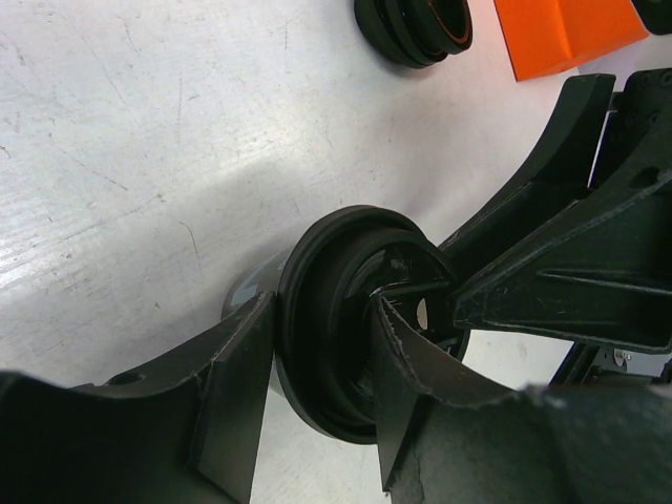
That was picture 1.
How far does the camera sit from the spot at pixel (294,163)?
About 255mm
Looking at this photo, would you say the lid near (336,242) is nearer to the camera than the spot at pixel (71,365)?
Yes
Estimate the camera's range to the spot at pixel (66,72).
About 185mm
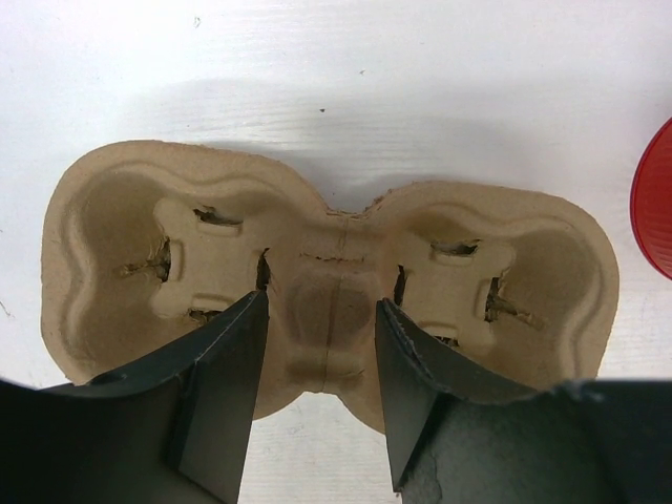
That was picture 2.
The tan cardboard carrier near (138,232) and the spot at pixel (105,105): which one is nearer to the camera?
The tan cardboard carrier near (138,232)
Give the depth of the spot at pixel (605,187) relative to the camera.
About 210mm
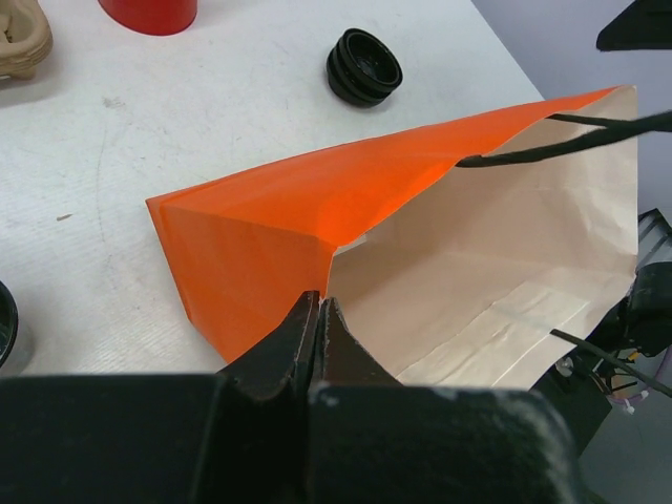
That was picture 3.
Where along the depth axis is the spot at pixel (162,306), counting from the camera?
About 363mm
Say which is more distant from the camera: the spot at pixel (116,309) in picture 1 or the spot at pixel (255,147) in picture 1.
The spot at pixel (255,147) in picture 1
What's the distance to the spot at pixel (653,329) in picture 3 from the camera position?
About 428mm
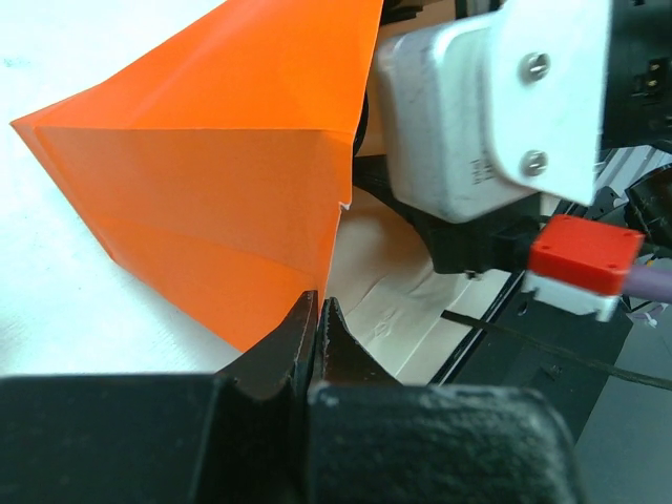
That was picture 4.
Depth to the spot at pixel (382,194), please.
About 226mm
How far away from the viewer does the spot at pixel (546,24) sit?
About 83mm
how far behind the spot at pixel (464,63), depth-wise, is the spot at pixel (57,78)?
About 271mm
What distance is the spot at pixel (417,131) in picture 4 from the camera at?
About 91mm
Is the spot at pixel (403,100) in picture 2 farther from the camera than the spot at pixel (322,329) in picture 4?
Yes
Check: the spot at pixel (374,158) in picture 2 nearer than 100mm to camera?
No
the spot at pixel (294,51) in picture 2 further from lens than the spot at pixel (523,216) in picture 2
Yes
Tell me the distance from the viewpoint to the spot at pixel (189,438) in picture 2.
About 74mm
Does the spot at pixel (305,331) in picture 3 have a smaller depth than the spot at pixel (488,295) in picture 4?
Yes
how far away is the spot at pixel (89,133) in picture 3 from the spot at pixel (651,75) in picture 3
About 755mm
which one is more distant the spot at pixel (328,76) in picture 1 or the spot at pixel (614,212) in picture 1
The spot at pixel (328,76) in picture 1
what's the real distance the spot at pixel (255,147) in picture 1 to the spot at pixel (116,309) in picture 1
About 116mm
